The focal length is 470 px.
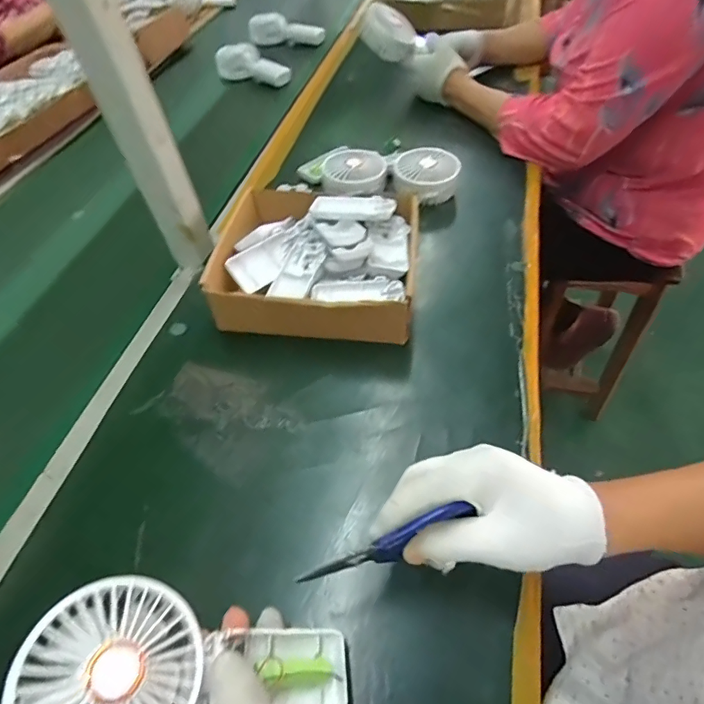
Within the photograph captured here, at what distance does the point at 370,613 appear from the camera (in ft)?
1.174

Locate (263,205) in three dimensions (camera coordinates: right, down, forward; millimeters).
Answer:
(-107, -178, 573)

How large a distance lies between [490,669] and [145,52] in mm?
1244

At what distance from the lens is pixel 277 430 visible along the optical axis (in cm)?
44.1

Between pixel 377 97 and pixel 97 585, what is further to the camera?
pixel 377 97

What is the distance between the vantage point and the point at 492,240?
61.0cm

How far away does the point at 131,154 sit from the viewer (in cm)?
47.5

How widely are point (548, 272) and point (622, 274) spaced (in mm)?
120

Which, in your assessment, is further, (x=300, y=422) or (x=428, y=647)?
(x=300, y=422)

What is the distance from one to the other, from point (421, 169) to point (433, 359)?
277mm

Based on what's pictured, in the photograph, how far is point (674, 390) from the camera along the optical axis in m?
1.202

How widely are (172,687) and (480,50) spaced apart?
0.989 m

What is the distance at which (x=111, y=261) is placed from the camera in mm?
667

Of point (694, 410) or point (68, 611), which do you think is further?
point (694, 410)

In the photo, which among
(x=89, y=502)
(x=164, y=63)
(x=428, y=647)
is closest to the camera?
(x=428, y=647)

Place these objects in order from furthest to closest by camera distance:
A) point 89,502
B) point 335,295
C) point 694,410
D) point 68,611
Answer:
point 694,410, point 335,295, point 89,502, point 68,611

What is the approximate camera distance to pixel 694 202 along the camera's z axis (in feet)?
2.283

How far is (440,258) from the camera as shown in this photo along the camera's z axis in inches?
23.55

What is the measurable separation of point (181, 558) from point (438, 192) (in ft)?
1.711

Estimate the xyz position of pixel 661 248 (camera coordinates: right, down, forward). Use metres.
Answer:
(0.494, -0.165, 0.752)

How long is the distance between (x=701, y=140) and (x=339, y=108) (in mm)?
657

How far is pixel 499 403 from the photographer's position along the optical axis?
45.0cm

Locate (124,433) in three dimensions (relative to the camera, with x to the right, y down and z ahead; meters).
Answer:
(-0.214, 0.076, 0.444)
